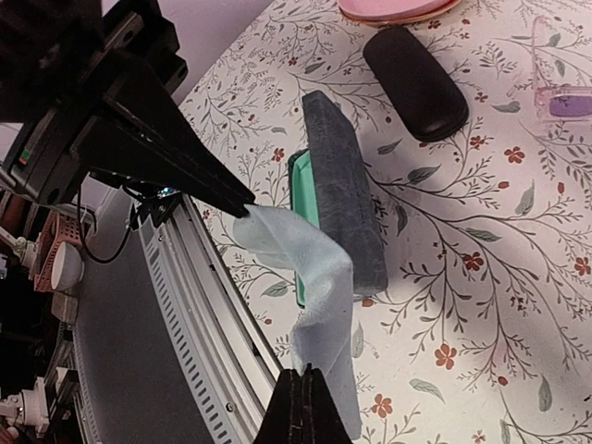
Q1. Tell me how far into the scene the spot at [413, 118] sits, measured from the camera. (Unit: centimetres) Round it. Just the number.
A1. 25

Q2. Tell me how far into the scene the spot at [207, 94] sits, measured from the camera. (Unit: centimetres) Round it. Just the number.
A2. 54

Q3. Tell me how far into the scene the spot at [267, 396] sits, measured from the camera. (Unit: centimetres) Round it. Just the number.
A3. 27

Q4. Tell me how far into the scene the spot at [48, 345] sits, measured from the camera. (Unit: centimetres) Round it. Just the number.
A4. 200

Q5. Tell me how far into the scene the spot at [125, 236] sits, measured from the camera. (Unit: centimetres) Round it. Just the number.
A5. 52

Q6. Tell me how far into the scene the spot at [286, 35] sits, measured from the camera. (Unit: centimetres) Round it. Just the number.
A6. 46

